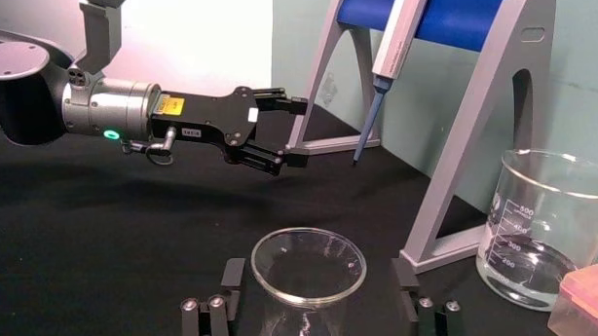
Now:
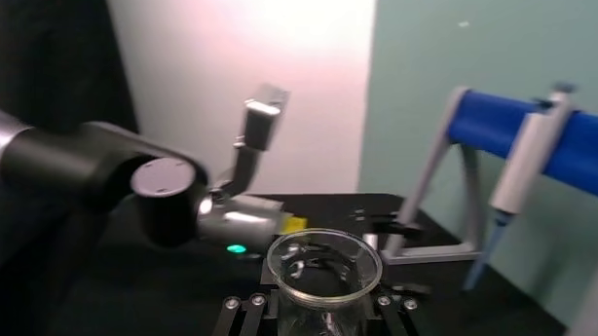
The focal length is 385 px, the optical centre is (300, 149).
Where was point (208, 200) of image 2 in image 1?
[69, 82]
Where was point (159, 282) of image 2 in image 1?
[43, 193]
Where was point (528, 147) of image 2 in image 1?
[401, 9]
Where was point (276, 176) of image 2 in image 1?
hidden
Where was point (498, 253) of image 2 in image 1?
[393, 137]
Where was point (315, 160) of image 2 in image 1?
[225, 77]
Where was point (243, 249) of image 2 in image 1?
[118, 135]
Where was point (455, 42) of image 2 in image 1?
out of view
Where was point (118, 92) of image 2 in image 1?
out of view
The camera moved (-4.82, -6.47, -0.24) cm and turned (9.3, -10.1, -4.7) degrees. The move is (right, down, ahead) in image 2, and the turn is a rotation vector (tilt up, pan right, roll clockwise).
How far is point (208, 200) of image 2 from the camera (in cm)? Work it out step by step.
Same point in image 1: (69, 82)
Lens distortion: small
With the camera's turn undone = (69, 82) rotated by (-9.3, 10.1, 4.7) degrees = (159, 134)
Parallax in y = 134 - 200 = -66 px
Pixels from centre = 134 - 149 = -15 px
Depth = (focal length × move down - pixels from centre × move ahead) / parallax = (385 × (-6.47) - (-15) × (-0.24)) / (-66) = (-2490.95 - 3.6) / (-66) = -2494.55 / (-66) = 37.8 cm
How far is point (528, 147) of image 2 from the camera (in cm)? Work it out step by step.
Same point in image 1: (401, 9)
Lens distortion: small
With the camera's turn undone = (401, 9) rotated by (-9.3, 10.1, 4.7) degrees = (481, 81)
Parallax in y = 81 - 147 = -66 px
Pixels from centre = 81 - 149 = -68 px
Depth = (focal length × move down - pixels from centre × move ahead) / parallax = (385 × (-6.47) - (-68) × (-0.24)) / (-66) = (-2490.95 - 16.32) / (-66) = -2507.27 / (-66) = 38.0 cm
